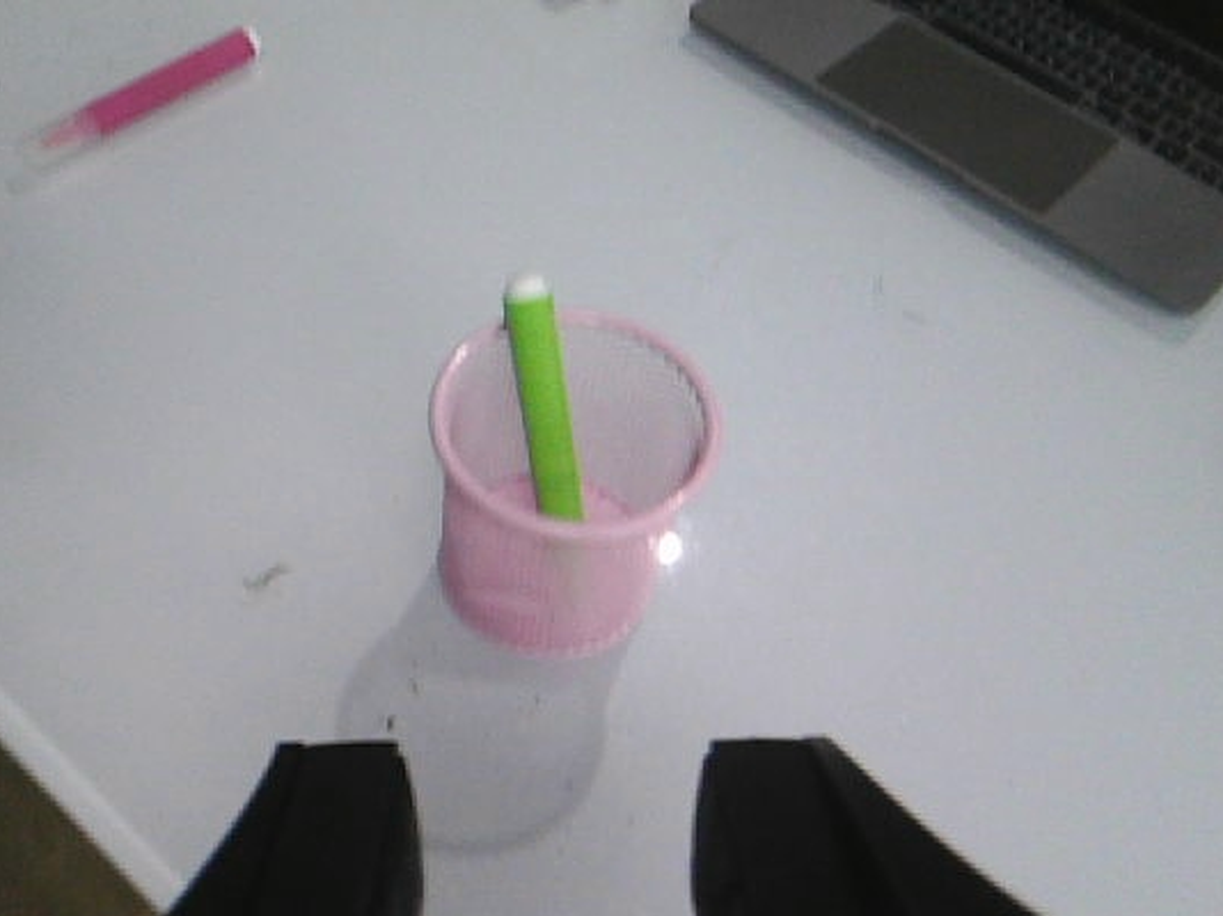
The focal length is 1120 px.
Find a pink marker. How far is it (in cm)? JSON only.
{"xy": [186, 74], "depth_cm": 54.5}
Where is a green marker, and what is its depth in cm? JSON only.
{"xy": [527, 296], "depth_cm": 34.4}
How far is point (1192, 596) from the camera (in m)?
0.45
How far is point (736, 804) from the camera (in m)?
0.10
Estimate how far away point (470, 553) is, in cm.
36.5
